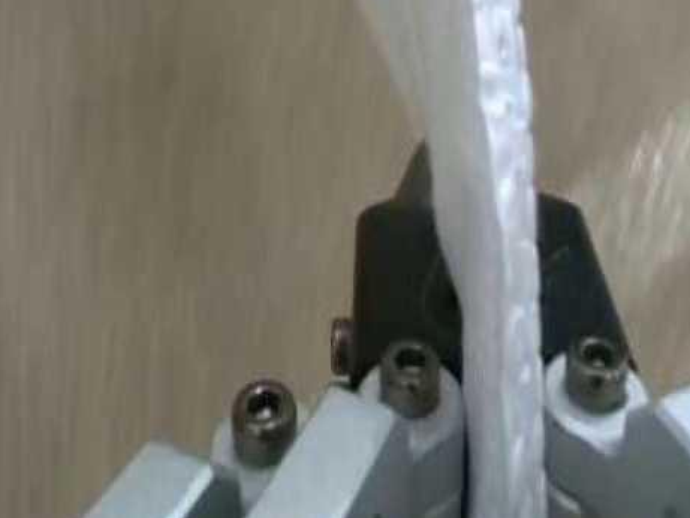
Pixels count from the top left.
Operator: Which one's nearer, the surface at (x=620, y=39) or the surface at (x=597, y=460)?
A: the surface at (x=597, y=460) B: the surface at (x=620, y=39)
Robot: A: the surface at (x=597, y=460)
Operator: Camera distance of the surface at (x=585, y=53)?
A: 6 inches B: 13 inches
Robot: B: 13 inches
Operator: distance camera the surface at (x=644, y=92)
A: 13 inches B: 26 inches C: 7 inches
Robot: A: 13 inches
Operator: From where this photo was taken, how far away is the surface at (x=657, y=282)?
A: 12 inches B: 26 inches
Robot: A: 12 inches
